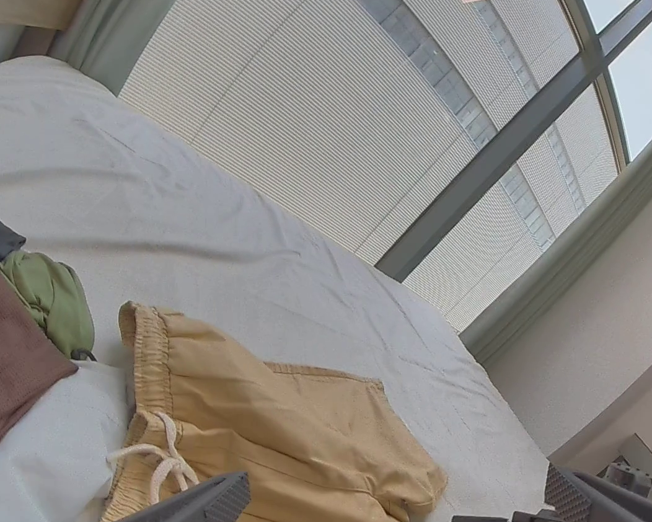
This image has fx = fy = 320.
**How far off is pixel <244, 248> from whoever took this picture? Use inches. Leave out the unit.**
26.4

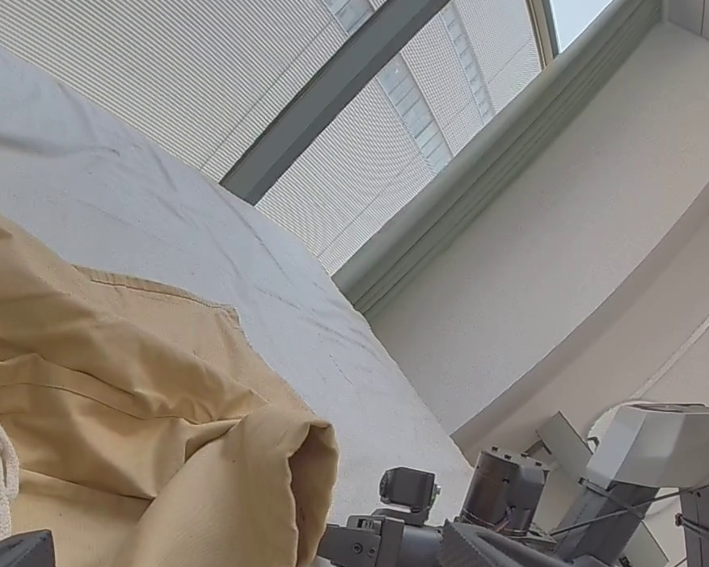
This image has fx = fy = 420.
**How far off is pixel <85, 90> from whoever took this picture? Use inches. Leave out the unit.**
38.2

